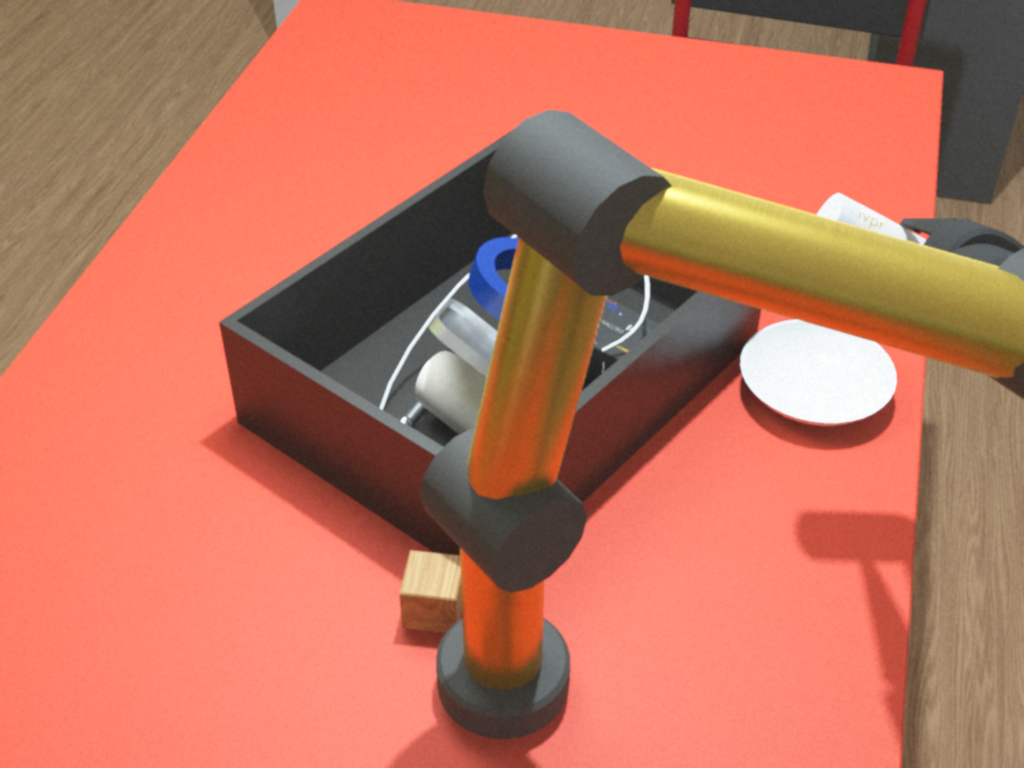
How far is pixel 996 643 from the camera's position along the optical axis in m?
2.00

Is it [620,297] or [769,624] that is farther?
[620,297]

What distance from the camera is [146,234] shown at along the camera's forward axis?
1.45 m

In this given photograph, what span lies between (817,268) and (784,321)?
0.62 metres

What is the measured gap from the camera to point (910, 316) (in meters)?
0.73

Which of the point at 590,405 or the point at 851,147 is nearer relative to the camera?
the point at 590,405

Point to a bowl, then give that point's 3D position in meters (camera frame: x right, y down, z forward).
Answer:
[817, 373], at (0.287, -0.010, 1.287)

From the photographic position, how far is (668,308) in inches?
53.49

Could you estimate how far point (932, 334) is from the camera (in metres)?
0.74

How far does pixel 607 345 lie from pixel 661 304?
0.18 metres

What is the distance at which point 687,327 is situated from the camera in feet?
3.88

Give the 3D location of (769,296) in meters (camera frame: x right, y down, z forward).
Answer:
(0.141, -0.048, 0.750)

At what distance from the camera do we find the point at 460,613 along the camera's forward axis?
1.07 meters

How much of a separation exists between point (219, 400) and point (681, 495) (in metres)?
0.43

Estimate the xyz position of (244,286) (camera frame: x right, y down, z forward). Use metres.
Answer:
(-0.271, -0.099, 1.387)

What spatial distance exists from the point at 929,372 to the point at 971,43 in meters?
0.66

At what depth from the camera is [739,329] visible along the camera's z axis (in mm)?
1281

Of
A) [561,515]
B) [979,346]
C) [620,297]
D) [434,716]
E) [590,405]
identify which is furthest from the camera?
[620,297]
